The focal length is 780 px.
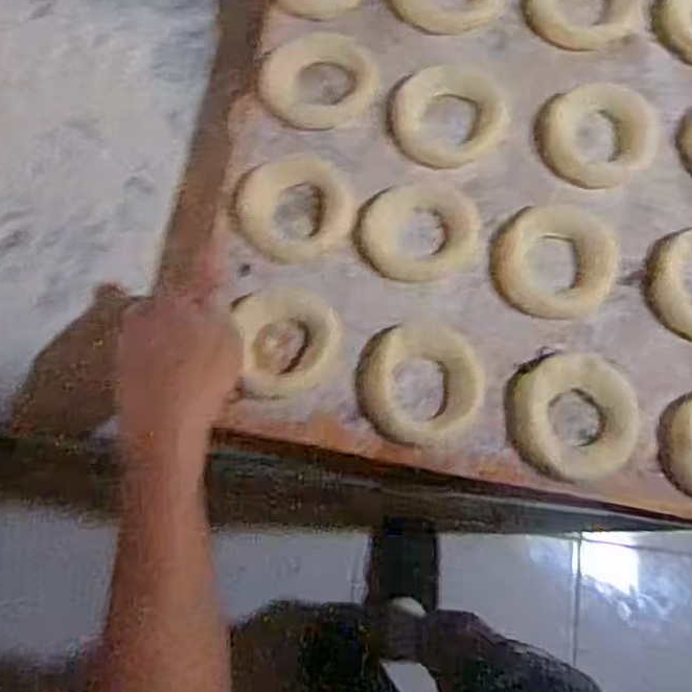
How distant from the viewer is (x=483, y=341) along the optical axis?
0.533 meters

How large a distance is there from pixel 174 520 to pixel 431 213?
0.274 m

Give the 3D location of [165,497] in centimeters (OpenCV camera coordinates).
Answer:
(-10.4, 8.7, 44.6)

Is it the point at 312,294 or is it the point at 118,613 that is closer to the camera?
the point at 118,613

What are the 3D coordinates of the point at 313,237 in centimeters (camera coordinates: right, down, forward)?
(-2.4, -7.8, 55.5)

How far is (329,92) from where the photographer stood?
1.928 ft

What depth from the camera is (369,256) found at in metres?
0.549

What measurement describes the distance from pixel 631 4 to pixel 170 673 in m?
0.573

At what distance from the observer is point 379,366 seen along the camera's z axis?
1.732 feet

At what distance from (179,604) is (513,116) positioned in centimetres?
41.0

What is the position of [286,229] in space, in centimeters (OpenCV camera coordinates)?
(-4.3, -8.4, 55.5)

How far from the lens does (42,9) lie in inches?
26.66

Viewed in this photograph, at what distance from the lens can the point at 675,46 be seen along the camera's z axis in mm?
588

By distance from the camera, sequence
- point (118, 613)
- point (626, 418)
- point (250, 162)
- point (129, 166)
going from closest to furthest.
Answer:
point (118, 613), point (626, 418), point (250, 162), point (129, 166)

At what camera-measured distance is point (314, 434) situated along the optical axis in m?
0.518

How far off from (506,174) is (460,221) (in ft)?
0.169

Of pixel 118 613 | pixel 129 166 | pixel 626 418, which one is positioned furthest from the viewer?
pixel 129 166

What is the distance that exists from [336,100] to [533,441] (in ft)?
0.955

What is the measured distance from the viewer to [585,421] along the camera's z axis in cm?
52.6

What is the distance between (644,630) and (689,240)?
1.219m

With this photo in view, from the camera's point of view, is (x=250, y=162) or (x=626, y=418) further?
(x=250, y=162)

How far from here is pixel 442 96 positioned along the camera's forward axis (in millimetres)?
574
